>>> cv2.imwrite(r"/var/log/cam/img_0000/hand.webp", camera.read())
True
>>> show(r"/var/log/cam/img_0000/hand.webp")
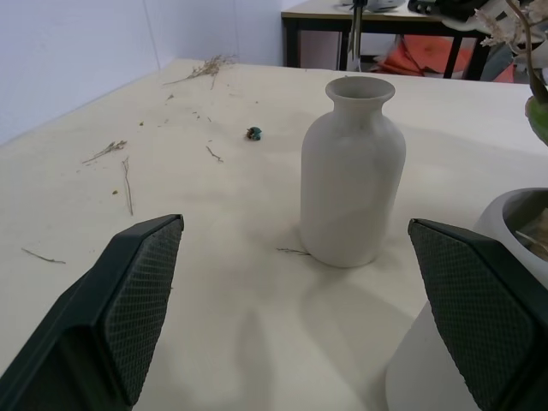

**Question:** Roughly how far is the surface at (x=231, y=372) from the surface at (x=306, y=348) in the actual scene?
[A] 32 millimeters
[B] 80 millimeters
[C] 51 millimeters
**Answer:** C

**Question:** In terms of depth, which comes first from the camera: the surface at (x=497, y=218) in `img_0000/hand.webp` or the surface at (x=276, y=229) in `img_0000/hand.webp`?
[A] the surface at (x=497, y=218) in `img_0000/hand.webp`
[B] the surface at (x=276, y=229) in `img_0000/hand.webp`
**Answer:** A

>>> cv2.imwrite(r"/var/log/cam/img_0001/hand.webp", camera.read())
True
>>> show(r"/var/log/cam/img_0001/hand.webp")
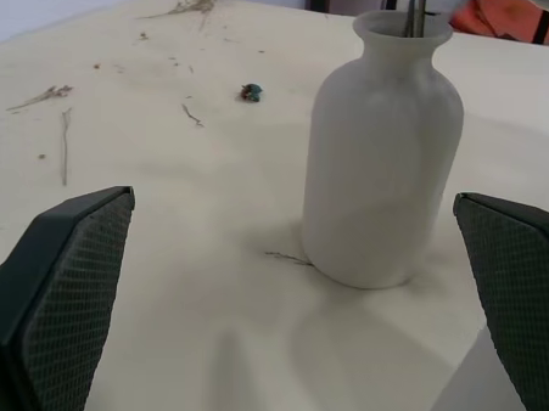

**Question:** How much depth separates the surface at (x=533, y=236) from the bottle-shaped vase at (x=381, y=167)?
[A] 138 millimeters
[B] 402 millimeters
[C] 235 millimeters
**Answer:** A

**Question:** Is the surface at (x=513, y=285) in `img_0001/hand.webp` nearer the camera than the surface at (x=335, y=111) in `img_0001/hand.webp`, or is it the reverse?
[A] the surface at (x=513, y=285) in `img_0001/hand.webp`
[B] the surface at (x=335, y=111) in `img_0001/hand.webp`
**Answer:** A

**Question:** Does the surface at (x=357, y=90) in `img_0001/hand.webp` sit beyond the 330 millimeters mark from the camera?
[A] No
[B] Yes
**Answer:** A

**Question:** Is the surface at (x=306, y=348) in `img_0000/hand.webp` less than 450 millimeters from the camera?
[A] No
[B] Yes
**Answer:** B

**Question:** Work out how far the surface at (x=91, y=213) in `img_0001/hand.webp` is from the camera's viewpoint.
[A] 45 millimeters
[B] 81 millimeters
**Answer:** B

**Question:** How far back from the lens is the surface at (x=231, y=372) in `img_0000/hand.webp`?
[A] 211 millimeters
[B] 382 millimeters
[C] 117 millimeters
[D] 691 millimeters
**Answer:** A

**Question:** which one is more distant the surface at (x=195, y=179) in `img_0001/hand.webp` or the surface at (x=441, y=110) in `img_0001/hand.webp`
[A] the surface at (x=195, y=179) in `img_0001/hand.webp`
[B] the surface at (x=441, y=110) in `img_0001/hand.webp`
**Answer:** A

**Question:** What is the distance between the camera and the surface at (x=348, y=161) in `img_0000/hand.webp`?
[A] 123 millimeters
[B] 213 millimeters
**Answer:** B

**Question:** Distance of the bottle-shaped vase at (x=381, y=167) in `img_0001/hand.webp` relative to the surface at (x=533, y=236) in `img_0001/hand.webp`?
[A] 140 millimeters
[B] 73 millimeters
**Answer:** A

